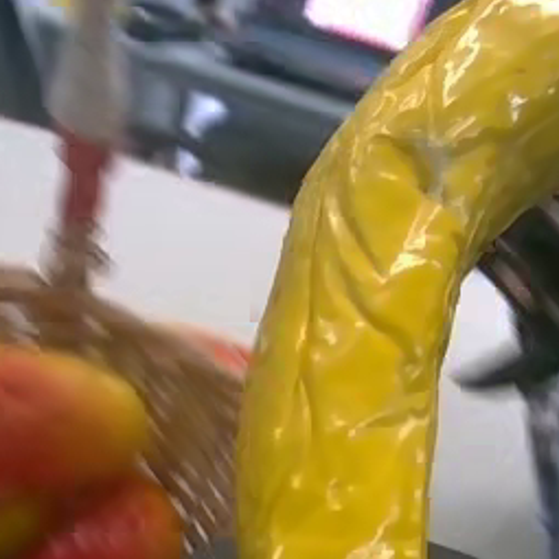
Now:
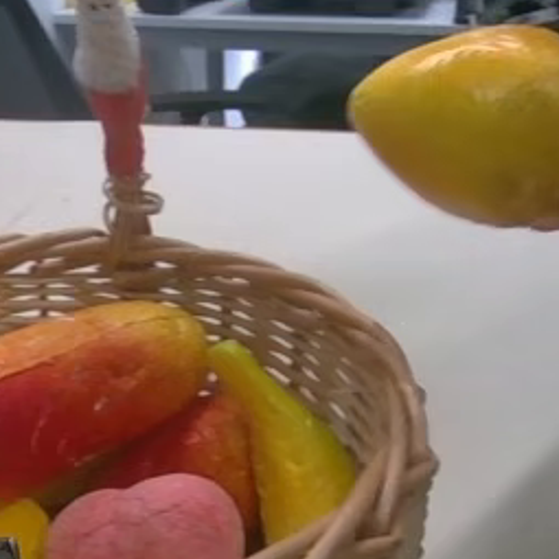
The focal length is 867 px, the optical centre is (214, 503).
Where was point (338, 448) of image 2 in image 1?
out of view
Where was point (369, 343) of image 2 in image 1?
hidden
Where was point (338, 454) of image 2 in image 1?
out of view
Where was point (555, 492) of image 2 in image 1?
out of view
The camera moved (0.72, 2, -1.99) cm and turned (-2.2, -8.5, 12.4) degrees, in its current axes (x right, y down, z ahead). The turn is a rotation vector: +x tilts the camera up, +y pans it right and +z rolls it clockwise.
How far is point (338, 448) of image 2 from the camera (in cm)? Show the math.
Same point in image 1: out of view, so can't triangulate
Depth ≈ 27.7 cm
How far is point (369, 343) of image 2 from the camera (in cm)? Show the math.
Same point in image 1: hidden, so can't triangulate
Depth ≈ 25.5 cm
